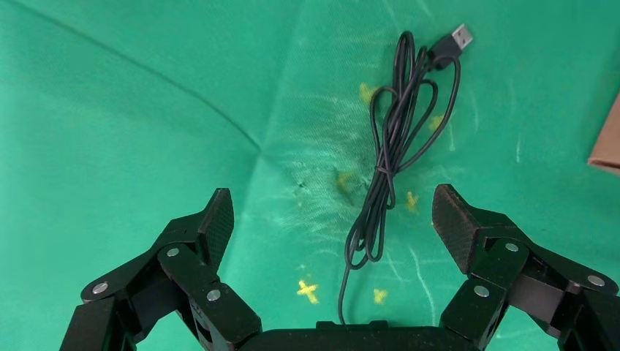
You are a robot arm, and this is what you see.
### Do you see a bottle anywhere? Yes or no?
no

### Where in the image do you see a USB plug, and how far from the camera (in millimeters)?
(460, 35), 212 millimetres

